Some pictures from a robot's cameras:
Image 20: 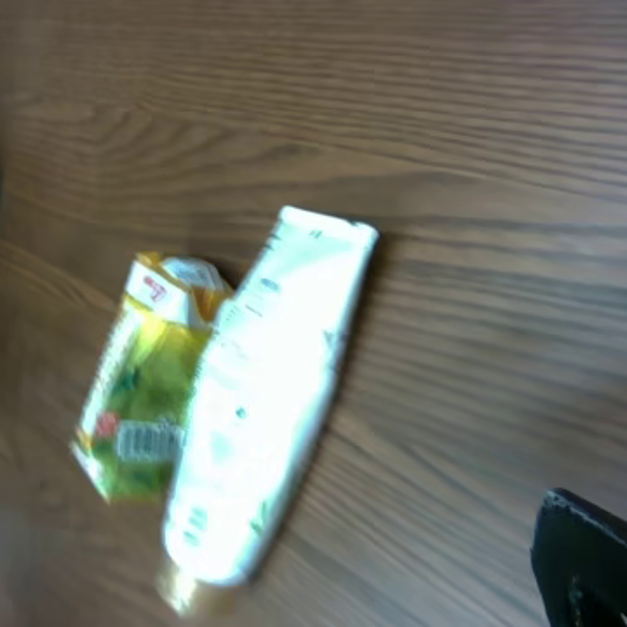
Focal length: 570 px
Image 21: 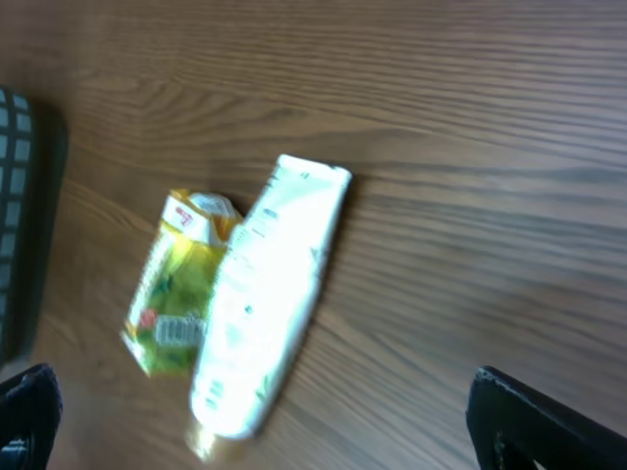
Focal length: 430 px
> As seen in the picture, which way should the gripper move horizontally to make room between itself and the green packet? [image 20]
Right
